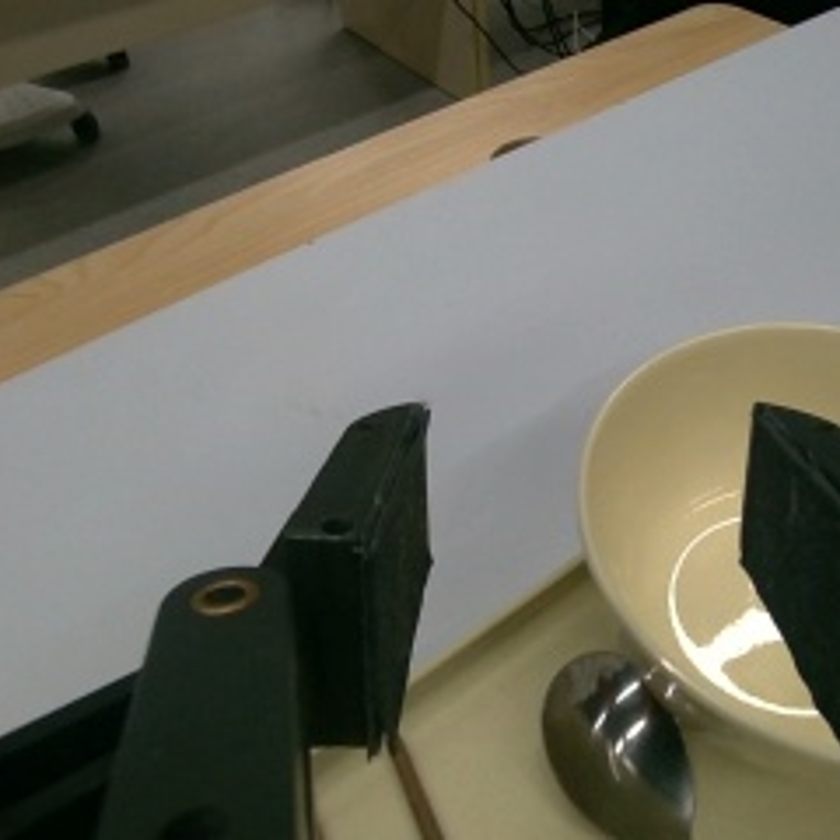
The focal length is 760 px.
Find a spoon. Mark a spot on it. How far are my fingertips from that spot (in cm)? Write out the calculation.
Where the fingertips would meet: pixel (578, 463), depth ≈ 11.2 cm
Spoon: pixel (614, 736), depth ≈ 18.3 cm
Forward = object depth - fingertip depth = 18.3 - 11.2 = 7.1 cm
Right of the fingertips ≈ 1.6 cm
Down from the fingertips ≈ 7.1 cm
Straight-line distance = √(forward² + right² + down²) = √(7.1² + 1.6² + 7.1²) = 10.2 cm
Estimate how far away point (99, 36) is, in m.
1.14
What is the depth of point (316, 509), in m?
0.07
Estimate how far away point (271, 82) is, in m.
1.72
